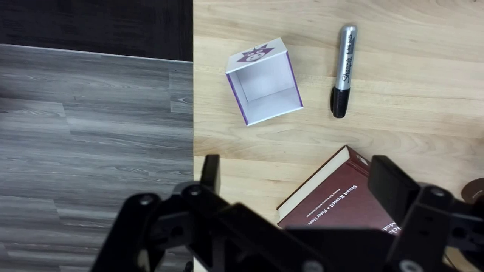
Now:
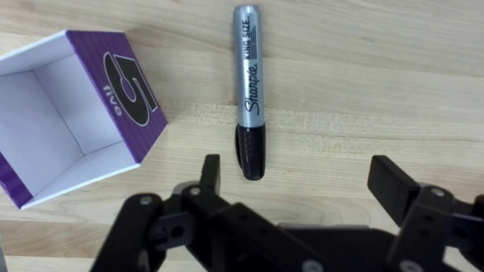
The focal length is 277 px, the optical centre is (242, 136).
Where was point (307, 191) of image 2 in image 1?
[365, 126]
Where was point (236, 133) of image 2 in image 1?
[332, 92]
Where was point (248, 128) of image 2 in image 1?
[341, 90]
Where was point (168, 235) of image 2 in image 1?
on the gripper
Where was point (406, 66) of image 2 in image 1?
[434, 56]
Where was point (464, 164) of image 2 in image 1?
[462, 112]
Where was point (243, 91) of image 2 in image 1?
[342, 70]
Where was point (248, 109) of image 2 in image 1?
[344, 80]
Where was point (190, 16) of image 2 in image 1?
[317, 28]
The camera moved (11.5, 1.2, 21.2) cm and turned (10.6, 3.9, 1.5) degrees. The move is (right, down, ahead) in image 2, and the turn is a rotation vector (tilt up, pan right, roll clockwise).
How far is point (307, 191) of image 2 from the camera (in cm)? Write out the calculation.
In image 1: (365, 126)
Lens distortion: small
With the camera's turn undone = (365, 126) rotated by (-10.6, -3.9, -1.5) degrees = (344, 174)
Parallax in x = 344 − 307 = 37 px
Pixels from centre = 344 − 242 = 102 px
Depth = (focal length × move right − pixels from centre × move ahead) ÷ parallax = (277 × 11.5 − 102 × 21.2) ÷ 37 = (3185.5 − 2162.4) ÷ 37 = 1023.1 ÷ 37 = 27.7 cm
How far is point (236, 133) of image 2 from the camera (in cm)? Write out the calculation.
In image 1: (332, 92)
Lens distortion: small
With the camera's turn undone = (332, 92) rotated by (-10.6, -3.9, -1.5) degrees = (310, 142)
Parallax in x = 310 − 236 = 74 px
Pixels from centre = 310 − 242 = 68 px
Depth = (focal length × move right − pixels from centre × move ahead) ÷ parallax = (277 × 11.5 − 68 × 21.2) ÷ 74 = (3185.5 − 1441.6) ÷ 74 = 1743.9 ÷ 74 = 23.6 cm
